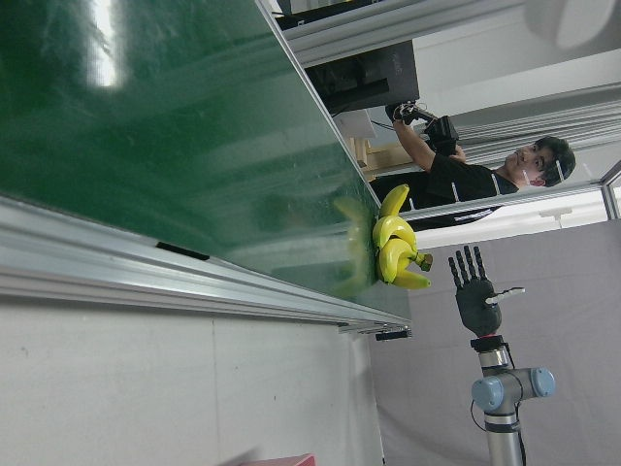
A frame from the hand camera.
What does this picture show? A tilted view of a shiny green table with yellow bananas on it, a black robotic hand on an arm beyond them, and a person in a black shirt in the background.
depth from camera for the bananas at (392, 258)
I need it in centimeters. Close to 102.1 centimeters.
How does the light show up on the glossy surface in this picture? It makes a bright white glare spot near the top left.
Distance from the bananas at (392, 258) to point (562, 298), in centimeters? Straight line: 85.2 centimeters.
